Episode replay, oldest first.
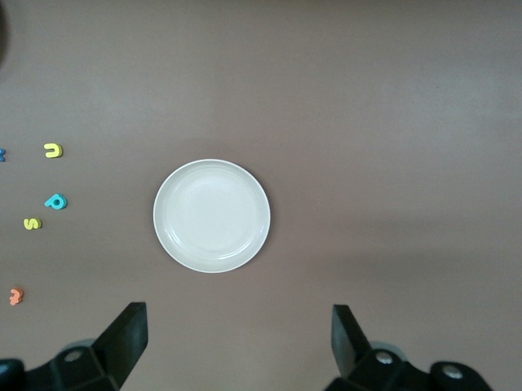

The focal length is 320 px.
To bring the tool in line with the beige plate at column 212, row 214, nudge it left.
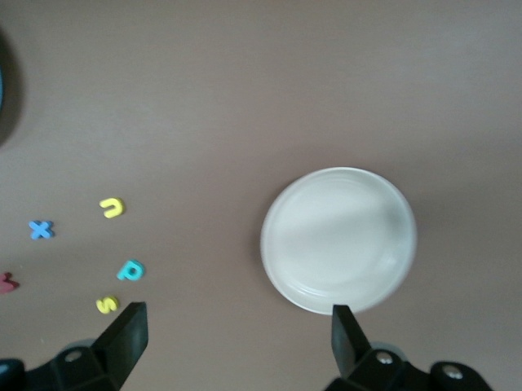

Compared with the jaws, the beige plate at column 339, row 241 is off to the right.
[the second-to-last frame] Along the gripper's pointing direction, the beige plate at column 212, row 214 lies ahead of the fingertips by 39.4 centimetres.
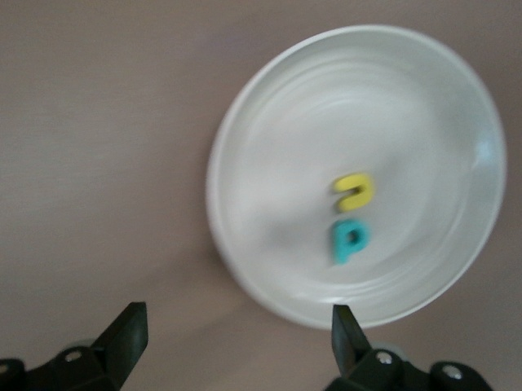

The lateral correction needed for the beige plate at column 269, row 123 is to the right.
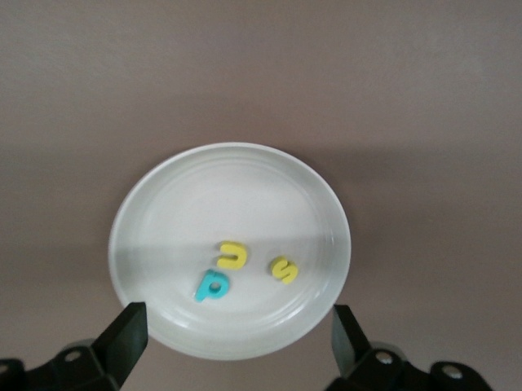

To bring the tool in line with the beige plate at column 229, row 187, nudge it left.
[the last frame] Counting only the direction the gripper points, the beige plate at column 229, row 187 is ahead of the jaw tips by 10.7 centimetres.
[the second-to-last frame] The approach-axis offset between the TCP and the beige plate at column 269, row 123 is 5.5 centimetres.
